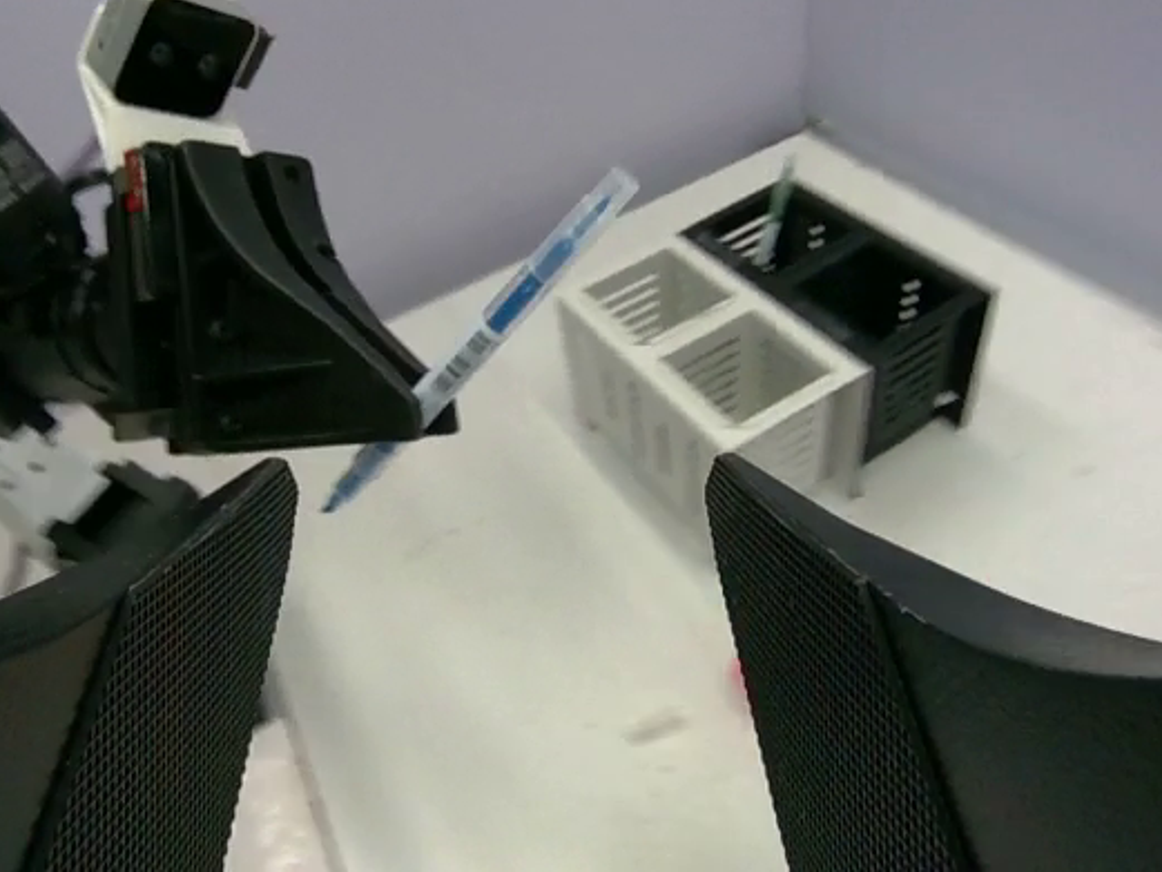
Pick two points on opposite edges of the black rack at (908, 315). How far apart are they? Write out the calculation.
True size ≈ 20.0 cm
Edge pixels: (788, 204), (965, 419)
Size in the image = √((965 − 788)² + (419 − 204)²) = 278 px
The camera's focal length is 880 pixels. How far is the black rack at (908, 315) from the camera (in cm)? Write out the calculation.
Depth = focal length × true size / size in the image = 880 × 20.0 / 278 = 63.3 cm
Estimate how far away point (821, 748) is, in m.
0.10
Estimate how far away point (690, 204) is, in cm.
91.1
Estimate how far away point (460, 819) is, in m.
0.50
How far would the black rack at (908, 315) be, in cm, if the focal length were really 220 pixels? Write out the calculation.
Depth = focal length × true size / size in the image = 220 × 20.0 / 278 = 15.8 cm
